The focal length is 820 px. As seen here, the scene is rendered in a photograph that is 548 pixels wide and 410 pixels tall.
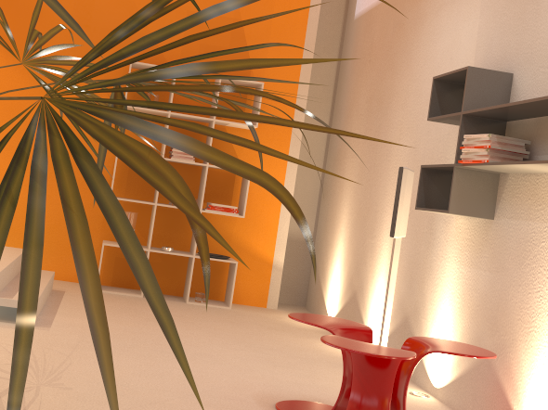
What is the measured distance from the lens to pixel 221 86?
140cm

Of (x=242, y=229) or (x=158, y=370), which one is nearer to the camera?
(x=158, y=370)

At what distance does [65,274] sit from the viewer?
7.30m

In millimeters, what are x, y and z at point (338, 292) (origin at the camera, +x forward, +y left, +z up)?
(7063, -536, -735)

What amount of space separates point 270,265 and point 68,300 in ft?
6.84

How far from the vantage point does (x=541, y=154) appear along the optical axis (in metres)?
4.08

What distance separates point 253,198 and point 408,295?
7.96ft

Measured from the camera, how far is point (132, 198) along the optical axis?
7393 millimetres

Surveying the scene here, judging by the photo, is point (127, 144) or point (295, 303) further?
point (295, 303)

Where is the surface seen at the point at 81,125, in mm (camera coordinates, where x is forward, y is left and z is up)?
(1277, 304, 125)

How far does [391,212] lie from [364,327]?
6.91 ft

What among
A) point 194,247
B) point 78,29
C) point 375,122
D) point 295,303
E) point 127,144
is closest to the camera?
point 127,144

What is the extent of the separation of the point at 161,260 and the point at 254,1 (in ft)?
20.6

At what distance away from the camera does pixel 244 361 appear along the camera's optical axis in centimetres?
505

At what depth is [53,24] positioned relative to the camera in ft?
23.6

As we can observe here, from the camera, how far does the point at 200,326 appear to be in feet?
19.8

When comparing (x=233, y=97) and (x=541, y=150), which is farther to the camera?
(x=233, y=97)

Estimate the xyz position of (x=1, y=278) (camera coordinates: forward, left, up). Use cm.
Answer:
(514, 173, -47)

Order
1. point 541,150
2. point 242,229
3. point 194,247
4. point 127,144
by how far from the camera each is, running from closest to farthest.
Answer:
point 127,144, point 541,150, point 194,247, point 242,229

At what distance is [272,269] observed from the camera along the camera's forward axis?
767 cm

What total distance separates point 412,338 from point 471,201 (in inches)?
34.9

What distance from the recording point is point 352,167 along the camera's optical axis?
7164 mm

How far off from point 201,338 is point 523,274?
2312mm
